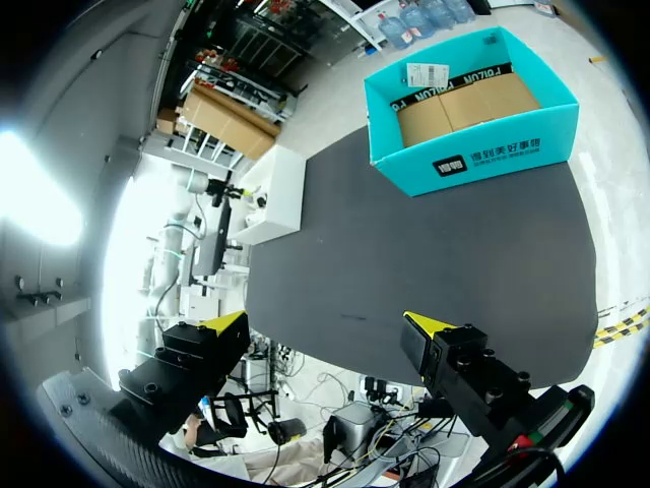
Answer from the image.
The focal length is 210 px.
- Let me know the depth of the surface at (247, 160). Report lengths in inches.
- Somewhere near 165.1 inches.
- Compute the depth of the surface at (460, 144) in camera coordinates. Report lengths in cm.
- Around 26.0 centimeters.
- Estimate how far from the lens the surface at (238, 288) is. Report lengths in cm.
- Estimated at 305.1 centimeters.
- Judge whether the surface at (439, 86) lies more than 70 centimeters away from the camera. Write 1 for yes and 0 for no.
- 0
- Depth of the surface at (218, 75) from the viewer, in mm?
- 2210 millimeters from the camera.
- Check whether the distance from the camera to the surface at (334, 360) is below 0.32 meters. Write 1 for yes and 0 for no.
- 0
